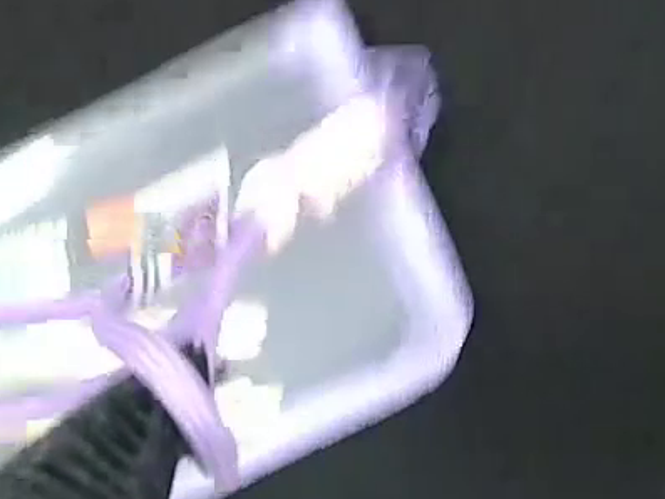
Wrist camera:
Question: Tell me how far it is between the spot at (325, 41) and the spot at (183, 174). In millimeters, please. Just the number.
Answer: 59

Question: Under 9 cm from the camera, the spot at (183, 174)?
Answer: No

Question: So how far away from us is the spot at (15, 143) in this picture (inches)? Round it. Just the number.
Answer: 9

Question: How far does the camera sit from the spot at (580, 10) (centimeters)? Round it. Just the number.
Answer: 25

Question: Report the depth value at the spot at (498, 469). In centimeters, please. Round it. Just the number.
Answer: 27

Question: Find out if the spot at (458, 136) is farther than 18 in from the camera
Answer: No

